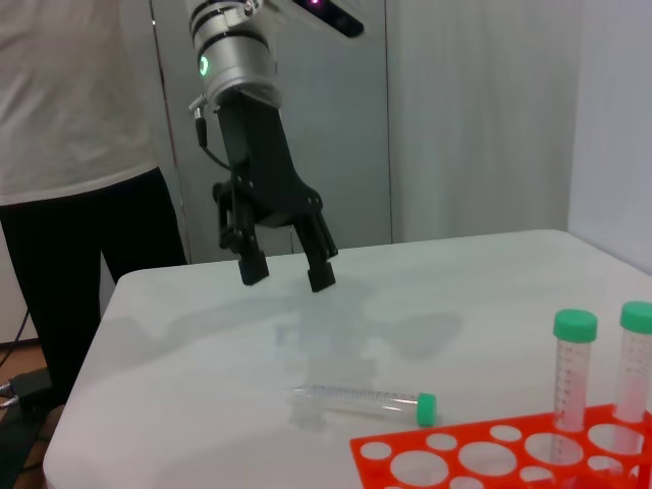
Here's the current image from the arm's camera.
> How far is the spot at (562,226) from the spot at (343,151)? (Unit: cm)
Around 84 centimeters.
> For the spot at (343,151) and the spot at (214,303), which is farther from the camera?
The spot at (343,151).
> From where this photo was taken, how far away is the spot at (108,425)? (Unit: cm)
Around 44 centimeters.
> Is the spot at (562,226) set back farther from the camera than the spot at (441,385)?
Yes.
